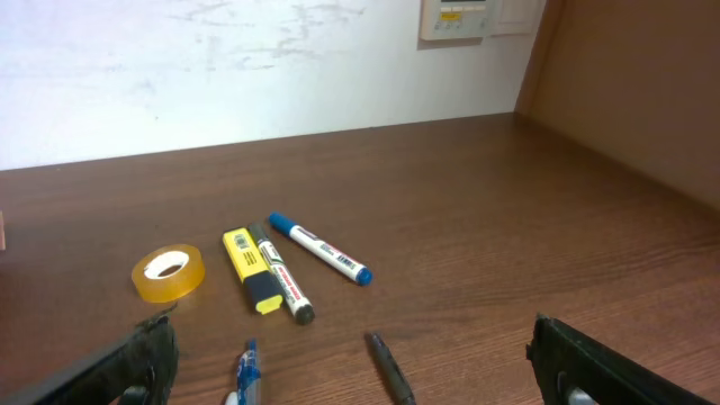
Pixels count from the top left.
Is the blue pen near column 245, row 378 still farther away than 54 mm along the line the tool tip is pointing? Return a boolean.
true
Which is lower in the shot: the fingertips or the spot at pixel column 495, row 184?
the fingertips
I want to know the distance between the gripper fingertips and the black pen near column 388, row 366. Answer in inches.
roughly 7.1 in
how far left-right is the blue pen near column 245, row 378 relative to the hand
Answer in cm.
left by 7.4 cm
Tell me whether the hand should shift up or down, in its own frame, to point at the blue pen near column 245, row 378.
down
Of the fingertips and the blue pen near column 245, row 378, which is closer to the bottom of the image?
the blue pen near column 245, row 378
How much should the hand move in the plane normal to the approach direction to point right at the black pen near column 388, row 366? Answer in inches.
right by 0.9 in / down by 5.5 in
